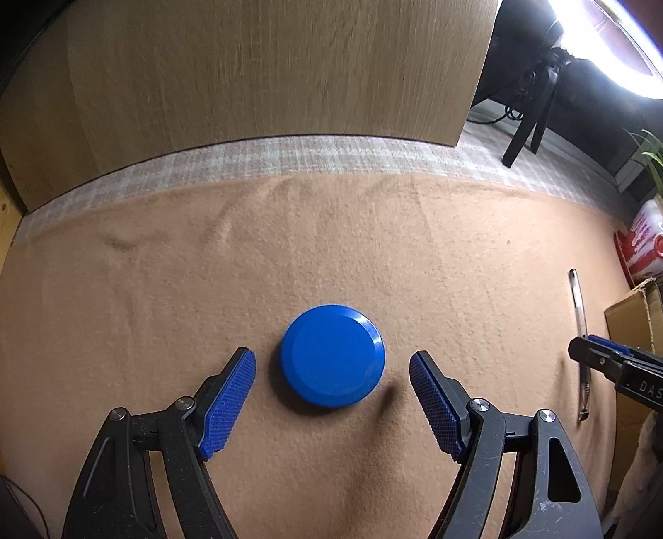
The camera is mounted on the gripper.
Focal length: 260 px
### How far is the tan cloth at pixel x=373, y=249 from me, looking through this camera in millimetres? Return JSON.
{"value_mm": 155}

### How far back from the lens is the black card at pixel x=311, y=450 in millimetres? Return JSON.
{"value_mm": null}

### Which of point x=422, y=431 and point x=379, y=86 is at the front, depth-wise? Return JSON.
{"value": "point x=422, y=431"}

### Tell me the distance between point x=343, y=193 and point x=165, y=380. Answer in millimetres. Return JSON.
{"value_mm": 163}

